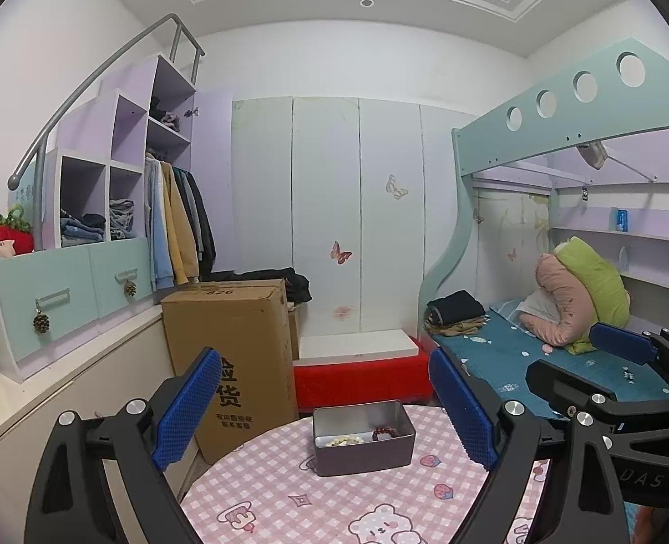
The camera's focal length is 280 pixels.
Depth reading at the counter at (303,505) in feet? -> 0.9 ft
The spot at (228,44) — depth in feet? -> 4.5 ft
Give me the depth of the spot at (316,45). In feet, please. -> 4.7 ft
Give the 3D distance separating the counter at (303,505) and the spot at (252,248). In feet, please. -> 4.9 ft
